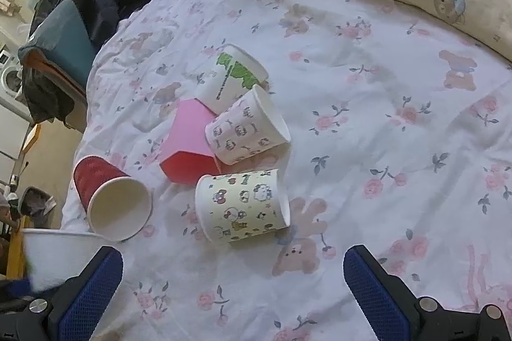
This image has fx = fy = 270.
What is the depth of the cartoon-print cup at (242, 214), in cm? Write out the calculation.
True span ≈ 5.8 cm
Endpoints: (239, 173), (245, 238)
Span in the image = √((245 - 239)² + (238 - 173)²) = 65 px
Distance = focal length · true span / span in the image = 270 · 5.8 / 65 = 24.1 cm
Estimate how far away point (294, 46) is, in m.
0.36
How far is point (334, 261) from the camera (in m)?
0.21
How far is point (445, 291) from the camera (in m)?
0.15
